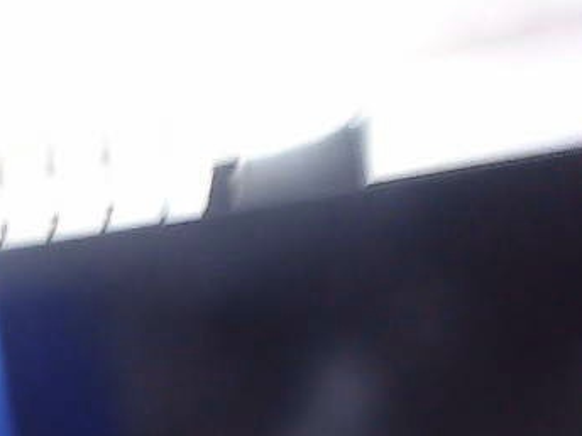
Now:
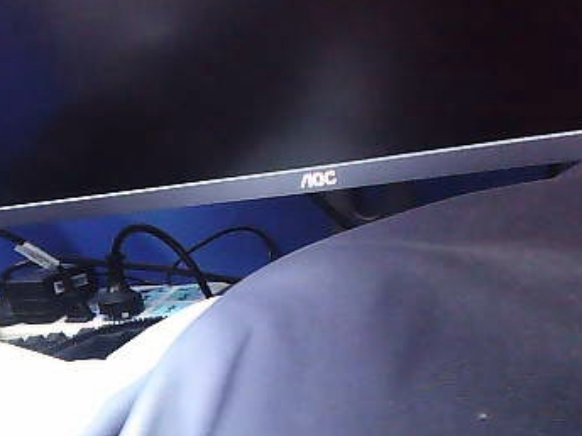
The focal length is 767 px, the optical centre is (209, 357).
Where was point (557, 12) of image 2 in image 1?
out of view
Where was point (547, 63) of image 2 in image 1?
out of view
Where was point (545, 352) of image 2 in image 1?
out of view
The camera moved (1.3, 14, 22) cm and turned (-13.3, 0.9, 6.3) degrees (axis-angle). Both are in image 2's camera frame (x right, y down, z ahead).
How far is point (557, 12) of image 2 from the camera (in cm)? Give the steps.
Same point in image 1: out of view, so can't triangulate
Estimated depth ≈ 39.6 cm
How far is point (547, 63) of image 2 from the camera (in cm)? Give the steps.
Same point in image 1: out of view, so can't triangulate
Estimated depth ≈ 40.9 cm
